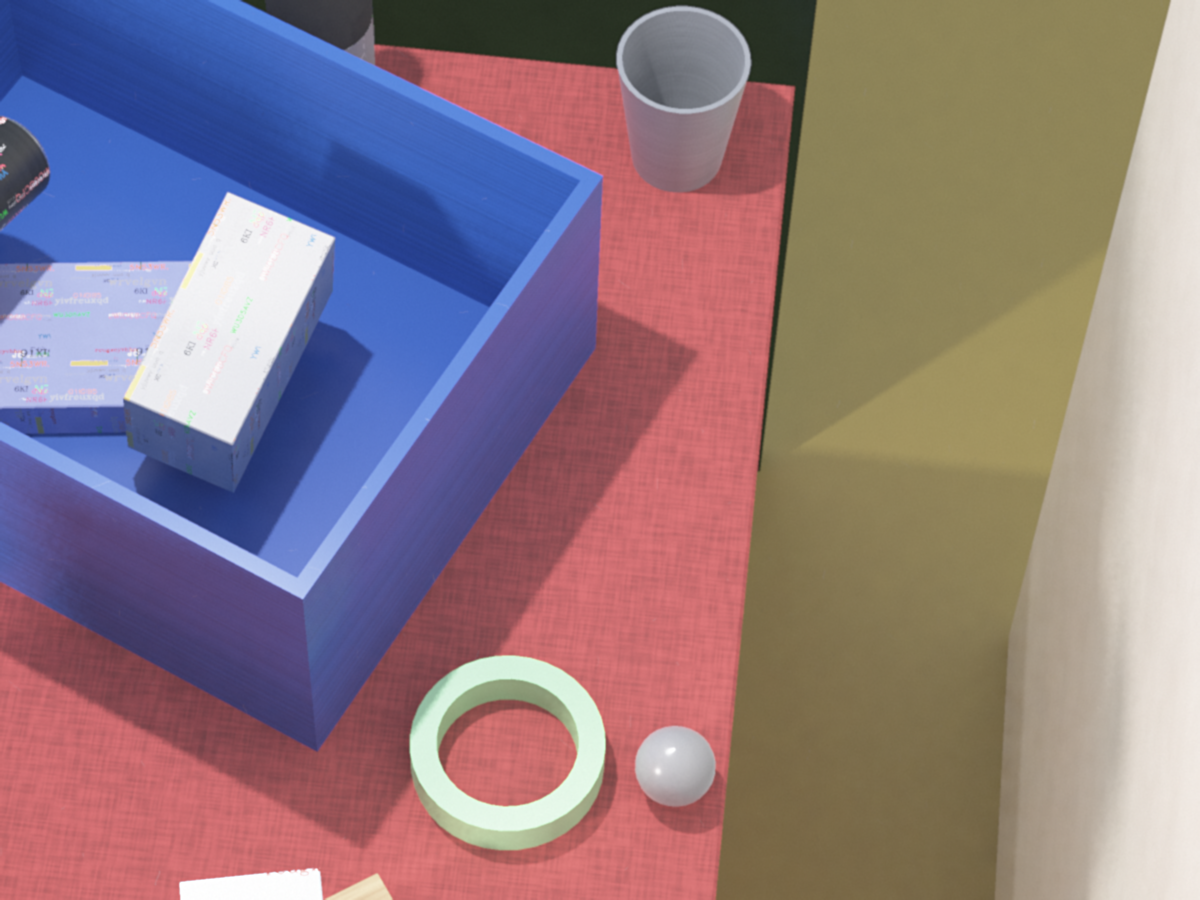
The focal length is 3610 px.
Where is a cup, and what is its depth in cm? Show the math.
Pixel: (681, 94)
Endpoints: (620, 80), (735, 116)
Span in the image = sqrt((735 - 620)^2 + (116 - 80)^2) = 121 px
Real span ≈ 7.0 cm
Distance from the camera = focal length * real span / span in the image = 3610 * 7.0 / 121 = 208.8 cm
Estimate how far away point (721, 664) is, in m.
1.973
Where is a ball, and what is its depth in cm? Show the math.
Pixel: (675, 766)
Endpoints: (635, 766), (714, 766)
Span in the image = 714 - 635 = 79 px
Real span ≈ 4.2 cm
Distance from the camera = focal length * real span / span in the image = 3610 * 4.2 / 79 = 191.9 cm
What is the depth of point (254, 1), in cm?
238.3
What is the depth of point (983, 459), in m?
2.834
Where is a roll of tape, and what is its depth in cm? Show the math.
Pixel: (501, 686)
Endpoints: (410, 753), (604, 753)
Span in the image = 604 - 410 = 194 px
Real span ≈ 10.3 cm
Distance from the camera = focal length * real span / span in the image = 3610 * 10.3 / 194 = 191.7 cm
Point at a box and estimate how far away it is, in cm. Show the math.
Pixel: (229, 342)
Endpoints: (169, 464), (289, 219)
Span in the image = sqrt((289 - 169)^2 + (464 - 219)^2) = 273 px
Real span ≈ 15.0 cm
Distance from the camera = focal length * real span / span in the image = 3610 * 15.0 / 273 = 198.4 cm
